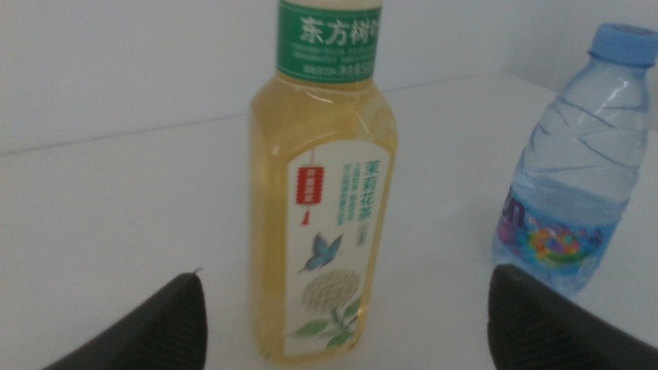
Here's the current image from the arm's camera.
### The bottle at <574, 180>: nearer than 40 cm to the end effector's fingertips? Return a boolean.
True

